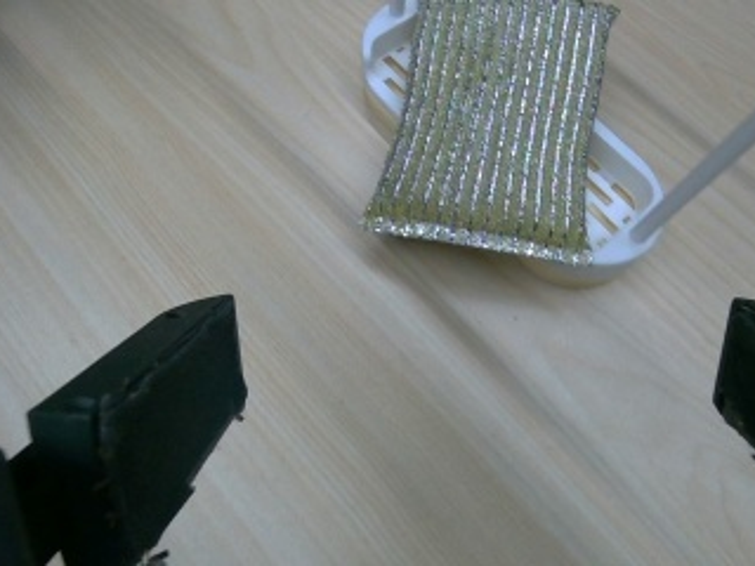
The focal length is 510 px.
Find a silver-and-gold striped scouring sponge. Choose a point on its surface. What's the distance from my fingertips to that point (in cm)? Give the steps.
Where the fingertips would meet: pixel (471, 312), depth ≈ 11.2 cm
Silver-and-gold striped scouring sponge: pixel (482, 182), depth ≈ 20.5 cm
Forward = object depth − fingertip depth = 20.5 − 11.2 = 9.3 cm
Right of the fingertips ≈ 1.2 cm
Down from the fingertips ≈ -4.6 cm
Straight-line distance = √(forward² + right² + down²) = √(9.3² + 1.2² + (-4.6)²) = 10.4 cm
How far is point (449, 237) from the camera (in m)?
0.203
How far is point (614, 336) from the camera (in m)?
0.225
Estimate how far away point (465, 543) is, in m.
0.192
